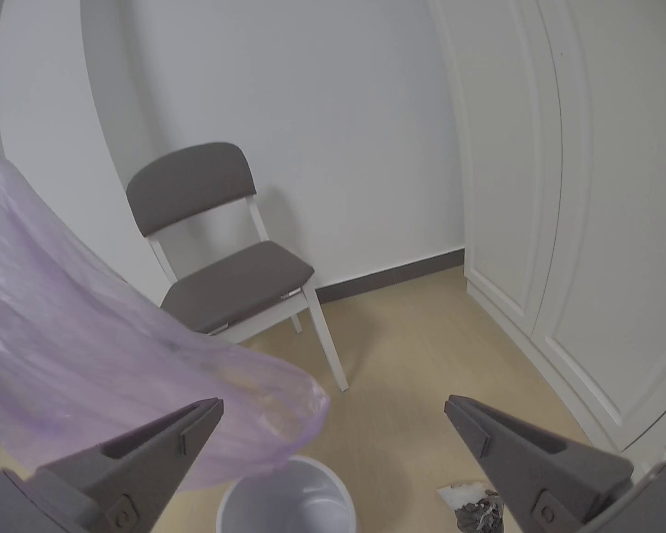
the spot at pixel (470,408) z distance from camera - 7.4 cm
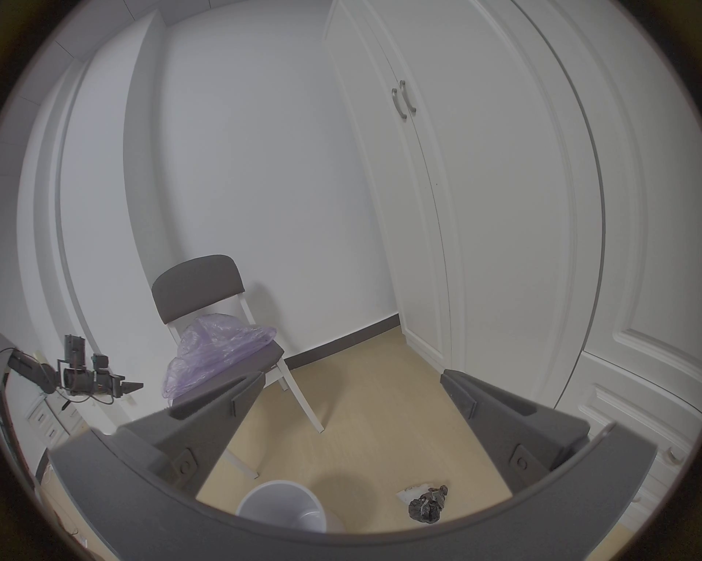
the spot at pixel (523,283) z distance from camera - 30.9 cm
